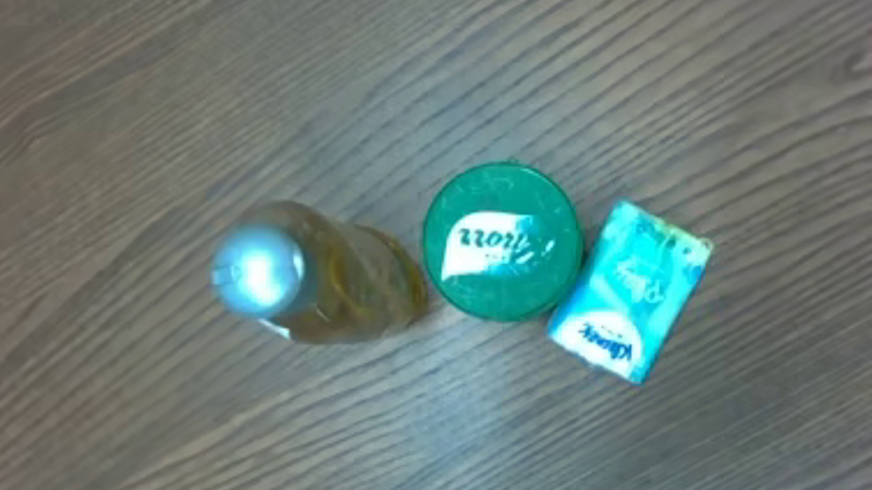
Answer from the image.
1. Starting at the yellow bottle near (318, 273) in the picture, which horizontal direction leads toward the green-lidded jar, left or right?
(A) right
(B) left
(A) right
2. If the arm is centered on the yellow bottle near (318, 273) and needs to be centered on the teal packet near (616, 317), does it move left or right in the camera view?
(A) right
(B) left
(A) right
